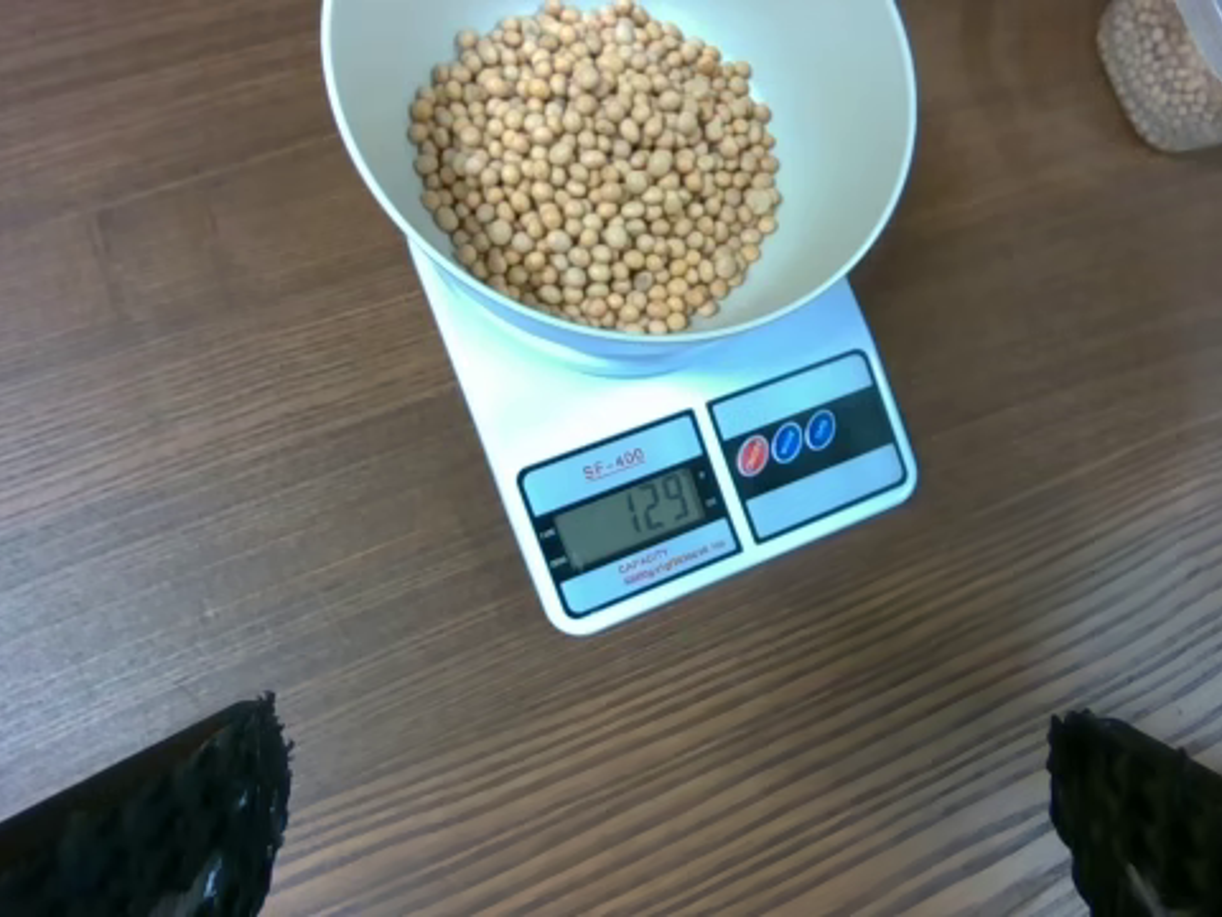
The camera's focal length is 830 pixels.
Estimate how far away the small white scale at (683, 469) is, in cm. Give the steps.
Actual size: about 14.9 cm
Edges: (485, 447), (858, 310)
Size in the image = sqrt((858 - 485)^2 + (447 - 310)^2) = 397 px
Distance = focal length * actual size / size in the image = 830 * 14.9 / 397 = 31.2 cm
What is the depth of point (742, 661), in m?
0.31
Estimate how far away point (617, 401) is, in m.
0.29
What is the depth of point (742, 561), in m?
0.30
